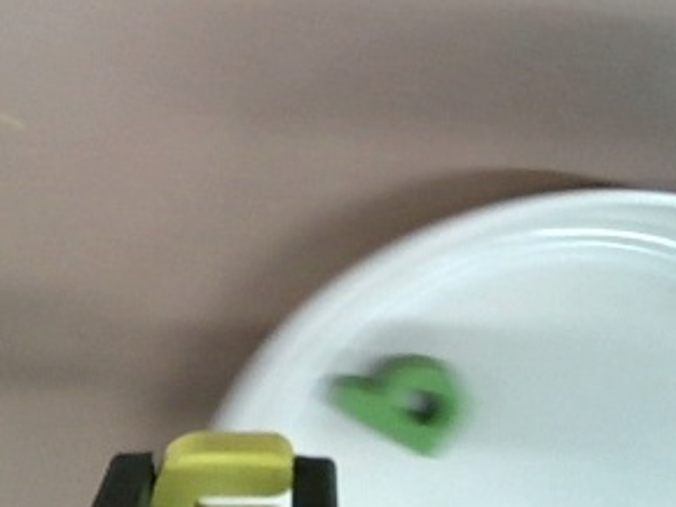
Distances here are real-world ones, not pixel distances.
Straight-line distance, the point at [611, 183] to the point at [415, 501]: 10.3 centimetres.
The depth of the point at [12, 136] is 21.7 centimetres.
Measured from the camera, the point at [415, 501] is 26.1 centimetres away.
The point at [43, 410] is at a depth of 24.6 centimetres.
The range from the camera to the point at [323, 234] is 23.3 centimetres.
